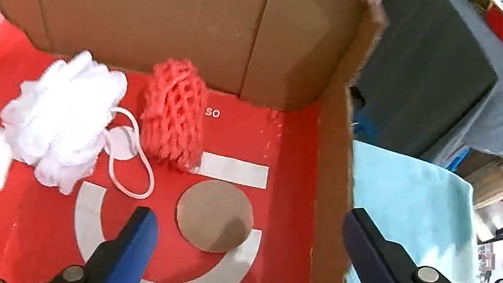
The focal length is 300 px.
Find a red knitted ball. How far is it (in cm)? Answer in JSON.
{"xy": [176, 95], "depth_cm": 20.3}
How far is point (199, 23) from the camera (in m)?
0.221
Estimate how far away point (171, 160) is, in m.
0.215
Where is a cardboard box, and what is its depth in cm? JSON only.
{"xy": [276, 34], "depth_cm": 21.6}
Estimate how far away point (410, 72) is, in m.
0.740
